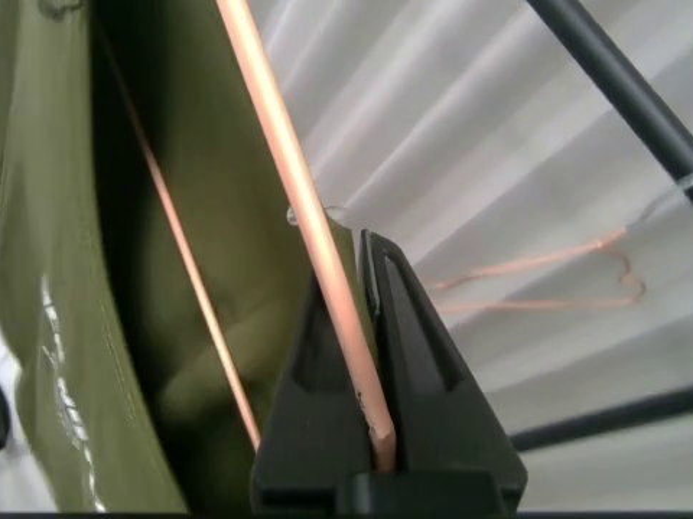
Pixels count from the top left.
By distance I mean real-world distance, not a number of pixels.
How much is the distance from point (527, 196) to point (555, 369)? No need to be exact. Don't use digits.
Answer:
thirty-eight centimetres
between point (397, 38) and point (607, 139) which is further from camera
Answer:
point (397, 38)
Give me the depth of point (527, 196). No need to be exact. Don't use digits.
Answer:
one hundred three centimetres
How far is it from point (686, 228) over to point (397, 38)? No need to be exact. Don't use digits.
Answer:
seventy-five centimetres
What's the camera's distance to point (324, 110)? No need to be exact. Don't use digits.
Answer:
one hundred forty-two centimetres
